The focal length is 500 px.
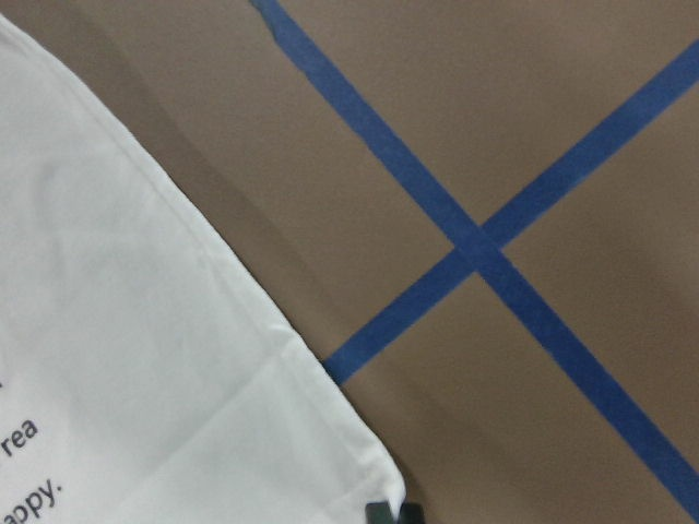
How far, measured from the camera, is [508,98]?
16.6 cm

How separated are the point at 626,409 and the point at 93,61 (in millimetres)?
224

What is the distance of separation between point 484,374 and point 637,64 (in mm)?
110

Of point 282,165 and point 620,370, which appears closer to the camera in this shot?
point 620,370

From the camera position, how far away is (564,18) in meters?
0.163

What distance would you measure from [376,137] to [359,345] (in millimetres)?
71

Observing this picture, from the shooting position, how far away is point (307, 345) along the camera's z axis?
0.175 meters

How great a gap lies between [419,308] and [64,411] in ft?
0.442

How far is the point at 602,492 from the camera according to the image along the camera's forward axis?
15.8cm

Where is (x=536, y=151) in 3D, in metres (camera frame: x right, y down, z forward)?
(0.060, -0.035, 0.164)

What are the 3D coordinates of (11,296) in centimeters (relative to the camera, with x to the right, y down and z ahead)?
(-13.0, 1.4, 19.3)

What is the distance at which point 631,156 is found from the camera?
0.159m

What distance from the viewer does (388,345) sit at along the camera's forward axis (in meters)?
0.170

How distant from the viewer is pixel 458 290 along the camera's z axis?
0.548 ft

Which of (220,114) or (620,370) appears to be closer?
(620,370)

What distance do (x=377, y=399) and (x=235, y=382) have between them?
0.161 feet

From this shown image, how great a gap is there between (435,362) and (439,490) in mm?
42

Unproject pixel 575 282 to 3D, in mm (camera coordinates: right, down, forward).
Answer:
(71, 7, 161)

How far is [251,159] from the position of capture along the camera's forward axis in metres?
0.180

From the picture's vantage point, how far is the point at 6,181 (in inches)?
7.67
